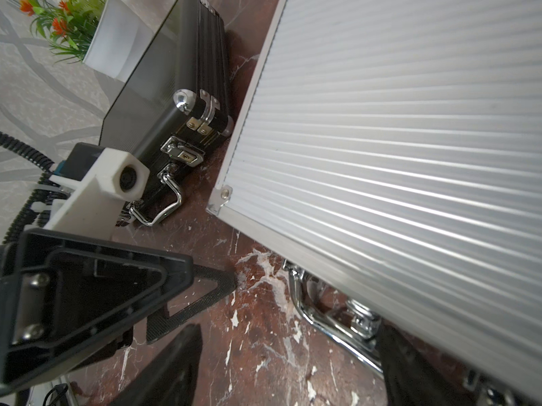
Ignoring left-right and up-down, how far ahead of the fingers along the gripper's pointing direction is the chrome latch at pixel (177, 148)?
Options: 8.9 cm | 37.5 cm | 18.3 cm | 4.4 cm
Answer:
18.3 cm
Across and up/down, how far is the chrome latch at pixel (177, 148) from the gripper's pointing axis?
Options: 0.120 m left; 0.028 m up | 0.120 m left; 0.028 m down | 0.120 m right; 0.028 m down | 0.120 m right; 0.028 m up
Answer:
0.120 m left; 0.028 m up
